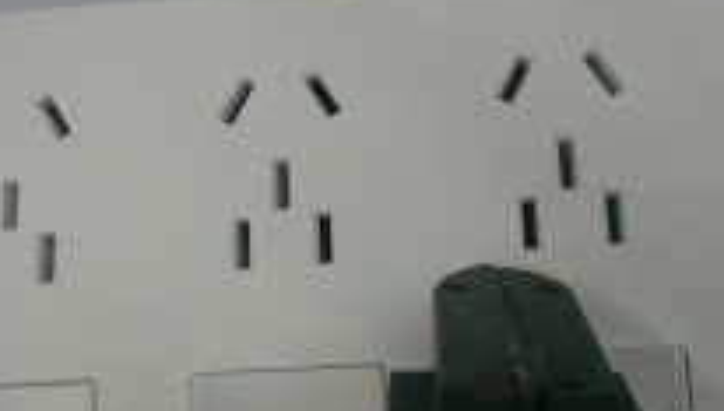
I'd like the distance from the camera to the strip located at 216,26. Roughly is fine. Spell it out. five inches
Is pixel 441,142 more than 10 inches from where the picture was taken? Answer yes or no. no
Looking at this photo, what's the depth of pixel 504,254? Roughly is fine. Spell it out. four inches
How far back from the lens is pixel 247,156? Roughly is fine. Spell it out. five inches
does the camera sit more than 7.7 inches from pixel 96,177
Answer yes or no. no
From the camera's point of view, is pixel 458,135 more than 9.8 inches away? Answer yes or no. no
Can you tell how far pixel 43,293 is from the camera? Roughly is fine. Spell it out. five inches
